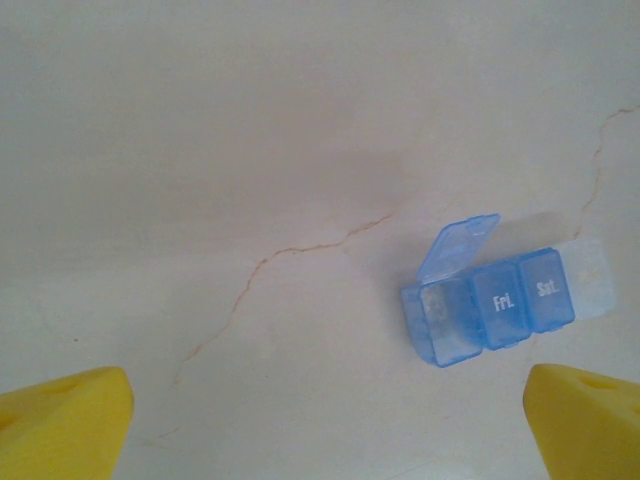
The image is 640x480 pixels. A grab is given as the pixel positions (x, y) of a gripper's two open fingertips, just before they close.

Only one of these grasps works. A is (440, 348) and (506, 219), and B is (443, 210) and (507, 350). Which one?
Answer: B

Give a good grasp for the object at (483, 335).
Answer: [[455, 201], [497, 363]]

